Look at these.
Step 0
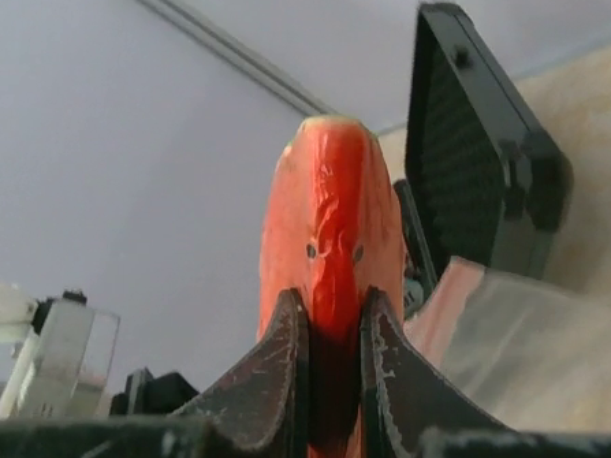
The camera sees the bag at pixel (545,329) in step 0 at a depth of 17 inches.
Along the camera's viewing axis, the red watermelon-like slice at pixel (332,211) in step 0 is 5 inches out.
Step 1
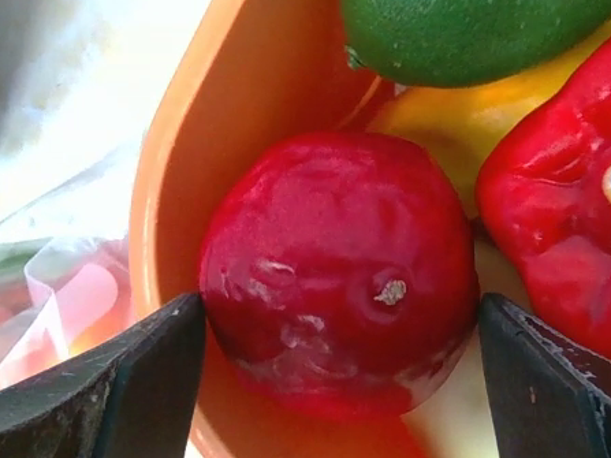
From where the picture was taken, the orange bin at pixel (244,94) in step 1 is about 6 inches away.
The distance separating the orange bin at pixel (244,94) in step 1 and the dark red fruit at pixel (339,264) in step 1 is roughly 2 inches.
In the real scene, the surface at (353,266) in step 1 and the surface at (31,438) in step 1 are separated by 3 inches, point to point.
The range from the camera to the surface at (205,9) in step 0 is 35 inches.
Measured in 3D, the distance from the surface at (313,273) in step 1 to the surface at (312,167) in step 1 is 1 inch.
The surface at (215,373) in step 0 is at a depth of 35 inches.
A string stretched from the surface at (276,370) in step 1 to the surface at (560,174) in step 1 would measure 3 inches.
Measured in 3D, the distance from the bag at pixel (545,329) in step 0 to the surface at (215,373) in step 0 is 23 inches.
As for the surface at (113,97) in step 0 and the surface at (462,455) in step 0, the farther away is the surface at (113,97) in step 0.
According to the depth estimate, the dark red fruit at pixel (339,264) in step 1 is 5 inches from the camera.
